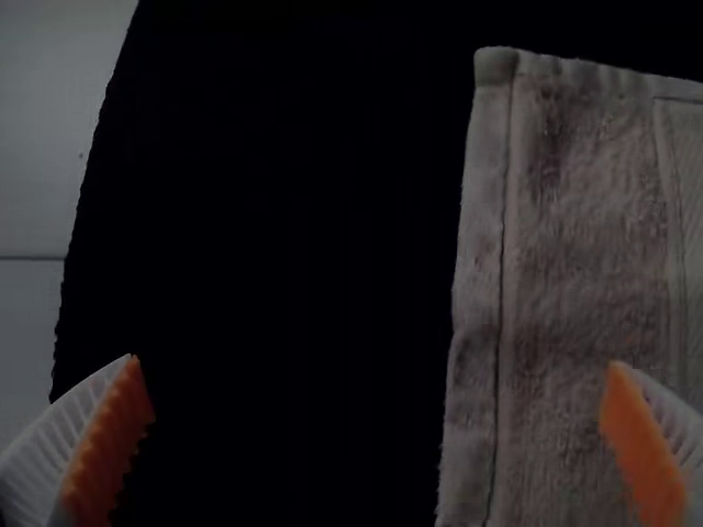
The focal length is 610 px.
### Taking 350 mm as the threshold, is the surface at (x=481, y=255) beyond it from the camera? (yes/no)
no

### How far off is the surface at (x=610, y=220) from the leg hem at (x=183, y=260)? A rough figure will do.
I can't answer that: there isn't a leg hem in the photo.

